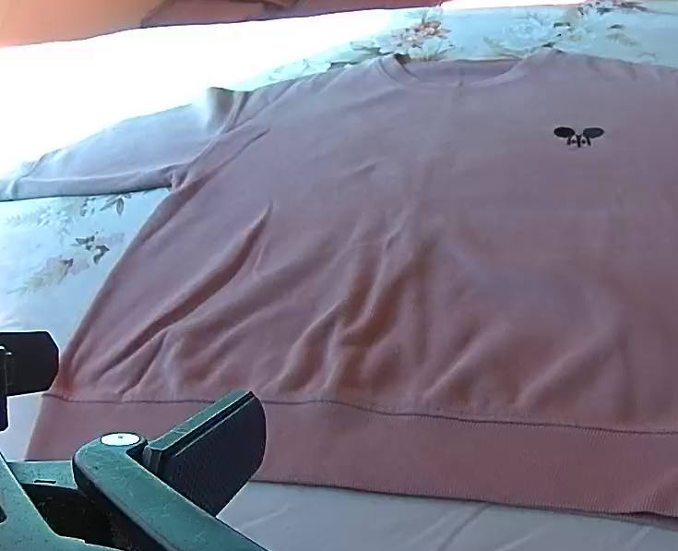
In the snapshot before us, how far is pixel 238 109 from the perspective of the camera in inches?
29.23

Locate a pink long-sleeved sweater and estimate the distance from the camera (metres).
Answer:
(431,259), 0.474 metres

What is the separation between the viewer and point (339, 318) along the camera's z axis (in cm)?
44.8

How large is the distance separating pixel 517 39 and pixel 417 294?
44.2 centimetres

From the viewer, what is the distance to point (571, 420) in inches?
13.57

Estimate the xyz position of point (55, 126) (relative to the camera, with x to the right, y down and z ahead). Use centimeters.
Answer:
(-38.3, -18.5, 84.7)

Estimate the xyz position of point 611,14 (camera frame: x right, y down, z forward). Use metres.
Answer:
(0.326, -0.324, 0.757)

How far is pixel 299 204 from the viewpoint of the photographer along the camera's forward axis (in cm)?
57.1

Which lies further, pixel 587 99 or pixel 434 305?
pixel 587 99

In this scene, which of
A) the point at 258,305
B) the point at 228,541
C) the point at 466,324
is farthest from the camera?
the point at 258,305

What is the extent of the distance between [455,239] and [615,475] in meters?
0.222

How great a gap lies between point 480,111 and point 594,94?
0.369 ft

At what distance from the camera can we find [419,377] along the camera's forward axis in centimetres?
39.5

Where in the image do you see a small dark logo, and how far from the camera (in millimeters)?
[580,137], 555 millimeters

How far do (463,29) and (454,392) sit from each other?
1.866 ft

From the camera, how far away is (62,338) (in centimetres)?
50.7

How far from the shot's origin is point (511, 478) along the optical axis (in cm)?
32.8

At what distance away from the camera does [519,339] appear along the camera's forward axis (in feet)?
1.308

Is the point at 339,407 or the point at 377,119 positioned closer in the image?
the point at 339,407
